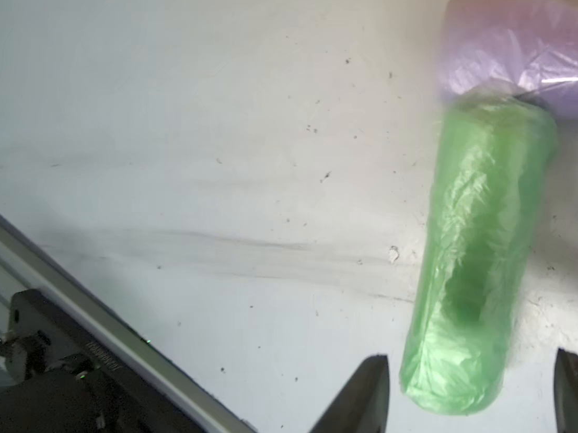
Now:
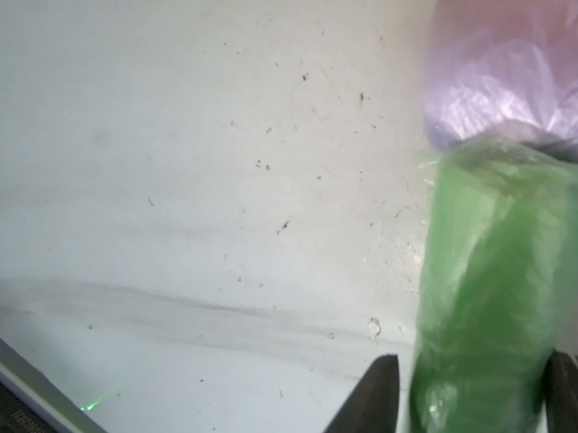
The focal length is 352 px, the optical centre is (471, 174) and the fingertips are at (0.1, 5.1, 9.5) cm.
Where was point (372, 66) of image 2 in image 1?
[398, 52]
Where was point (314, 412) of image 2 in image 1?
[342, 326]
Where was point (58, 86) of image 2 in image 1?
[149, 71]
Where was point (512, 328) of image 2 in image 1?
[494, 218]
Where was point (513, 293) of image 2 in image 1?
[494, 194]
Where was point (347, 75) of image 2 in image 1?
[380, 59]
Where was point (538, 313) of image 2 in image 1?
[511, 208]
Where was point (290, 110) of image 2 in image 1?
[335, 86]
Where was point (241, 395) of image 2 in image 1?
[283, 317]
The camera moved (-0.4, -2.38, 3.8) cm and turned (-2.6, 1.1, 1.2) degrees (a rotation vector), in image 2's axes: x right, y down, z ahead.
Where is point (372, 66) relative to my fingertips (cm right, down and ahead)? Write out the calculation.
In image 1: (398, 52)
Lens distortion: small, but non-square pixels can throw off triangulation
Depth by eye ≈ 11.7 cm
Right of the camera ≈ -3.3 cm
Down from the camera ≈ -3.4 cm
From the fingertips = (right, down, depth) − fingertips = (-3.3, -3.4, 11.7) − (0.1, 5.1, 9.5) = (-3.4, -8.5, 2.2) cm
If I closed now, would that point be between the fingertips? no
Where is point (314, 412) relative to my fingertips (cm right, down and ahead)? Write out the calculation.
In image 1: (342, 326)
Lens distortion: small
Corrected for the turn = (342, 326) rotated by (2.6, -1.1, -1.2) degrees = (340, 311)
Parallax in y = 311 − 412 = -101 px
Pixels from centre = 311 − 174 = 137 px
Depth = (focal length × move down − pixels from centre × move ahead) / parallax = (352 × (-2.38) − 137 × 3.8) / (-101) = (-837.76 − 520.6) / (-101) = -1358.36 / (-101) = 13.4 cm
Right of the camera ≈ -6.0 cm
Down from the camera ≈ 8.5 cm
From the fingertips = (right, down, depth) − fingertips = (-6.0, 8.5, 13.4) − (0.1, 5.1, 9.5) = (-6.1, 3.4, 3.9) cm
If I closed now, would that point be between the fingertips? no
